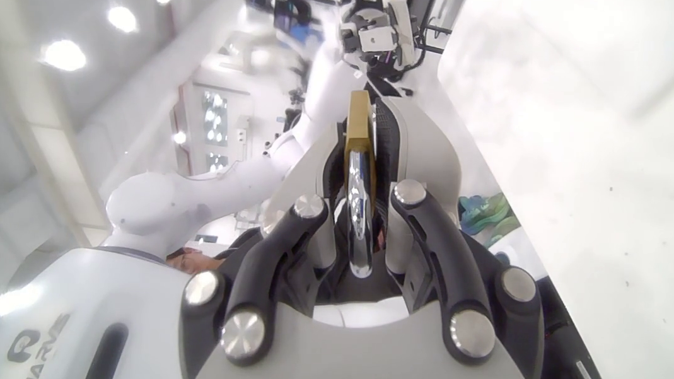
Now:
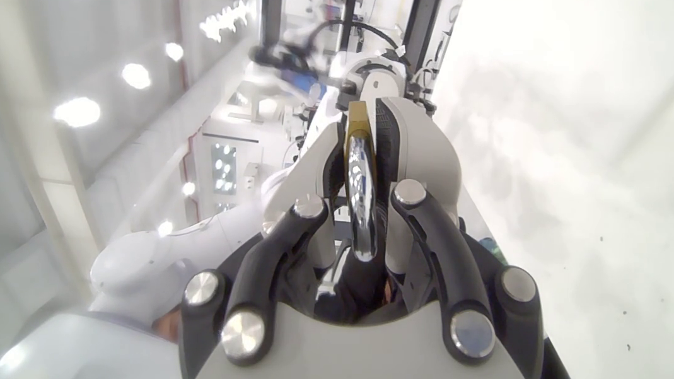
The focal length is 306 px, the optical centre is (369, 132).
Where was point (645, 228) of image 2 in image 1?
[654, 179]
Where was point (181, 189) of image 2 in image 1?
[172, 138]
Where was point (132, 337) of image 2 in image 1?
[151, 269]
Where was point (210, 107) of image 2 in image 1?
[200, 55]
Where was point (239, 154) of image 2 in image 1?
[231, 106]
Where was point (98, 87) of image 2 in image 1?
[82, 30]
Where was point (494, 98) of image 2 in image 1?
[512, 55]
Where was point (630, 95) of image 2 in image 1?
[655, 56]
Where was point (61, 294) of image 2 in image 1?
[55, 236]
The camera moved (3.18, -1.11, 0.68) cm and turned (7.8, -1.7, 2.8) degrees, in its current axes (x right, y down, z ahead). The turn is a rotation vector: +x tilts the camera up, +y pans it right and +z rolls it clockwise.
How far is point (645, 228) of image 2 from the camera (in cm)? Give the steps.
In image 1: (654, 179)
Lens distortion: too large to triangulate
Depth ≈ 18.6 cm
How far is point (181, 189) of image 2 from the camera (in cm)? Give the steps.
In image 1: (172, 138)
Lens distortion: small
Corrected for the turn = (172, 138) rotated by (-7.8, 1.7, -2.8) degrees = (184, 189)
Parallax in x = 184 − 181 = 3 px, too small to triangulate
Depth ≈ 449.3 cm
